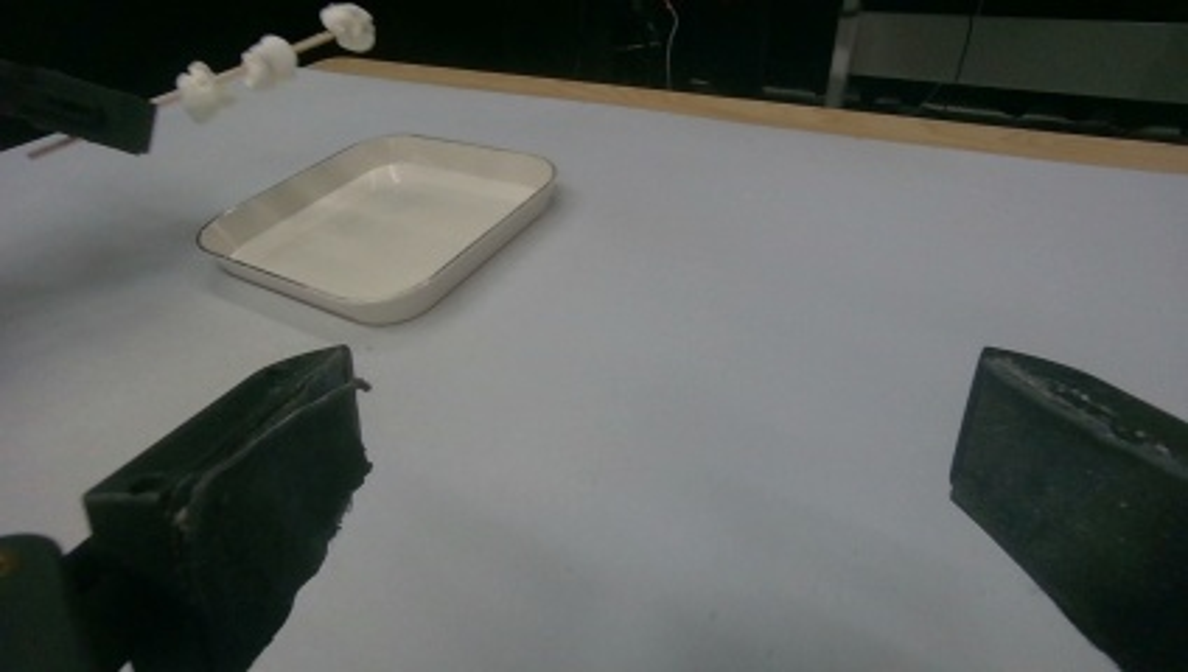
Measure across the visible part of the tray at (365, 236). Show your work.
Real span ~ 15.6 cm
Edge pixels: (273, 288), (529, 154)
Span in pixels = sqrt((529 - 273)**2 + (288 - 154)**2) = 289 px
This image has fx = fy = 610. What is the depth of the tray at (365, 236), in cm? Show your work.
Distance from the camera = focal length * real span / span in pixels = 610 * 15.6 / 289 = 32.9 cm
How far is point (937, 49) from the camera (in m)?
1.437
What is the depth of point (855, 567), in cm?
16.8
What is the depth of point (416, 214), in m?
0.343
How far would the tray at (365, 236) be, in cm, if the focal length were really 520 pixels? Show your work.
Distance from the camera = focal length * real span / span in pixels = 520 * 15.6 / 289 = 28.1 cm
